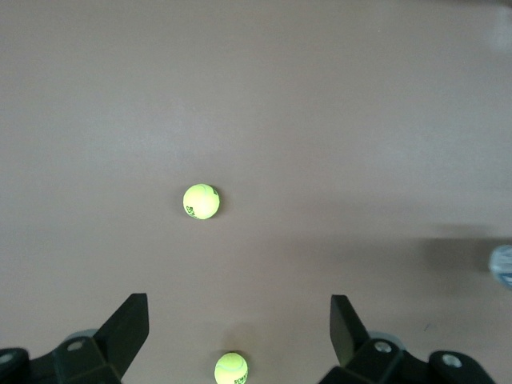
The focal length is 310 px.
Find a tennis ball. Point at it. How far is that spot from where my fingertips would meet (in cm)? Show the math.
Where the fingertips would meet: pixel (239, 312), depth ≈ 16.4 cm
Tennis ball: pixel (202, 200), depth ≈ 57.3 cm
Ahead = object depth − fingertip depth = 57.3 − 16.4 = 40.9 cm
Right of the fingertips ≈ -9.4 cm
Down from the fingertips ≈ -5.3 cm
Total distance = √(ahead² + right² + down²) = √(40.9² + (-9.4)² + (-5.3)²) = 42.3 cm
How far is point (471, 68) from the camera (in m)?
0.605
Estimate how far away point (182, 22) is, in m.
0.595
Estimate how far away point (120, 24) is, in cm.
59.5
